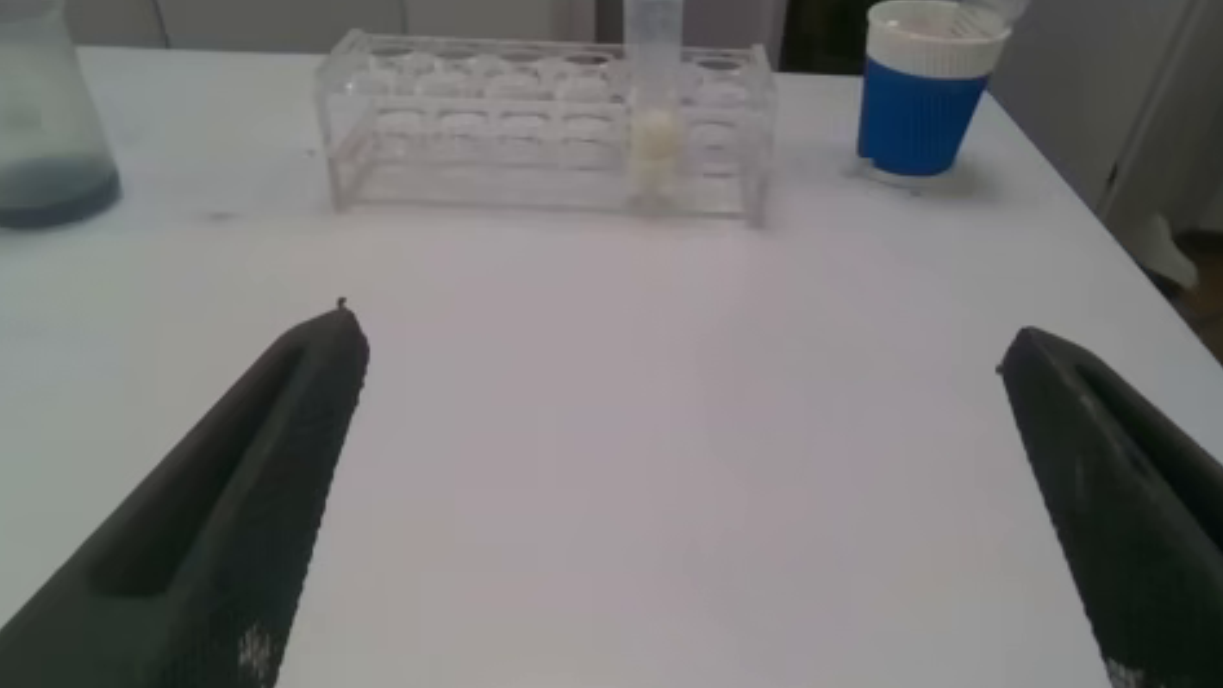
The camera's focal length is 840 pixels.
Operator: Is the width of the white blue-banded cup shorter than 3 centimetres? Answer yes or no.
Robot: no
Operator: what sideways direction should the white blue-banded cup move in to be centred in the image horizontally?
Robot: left
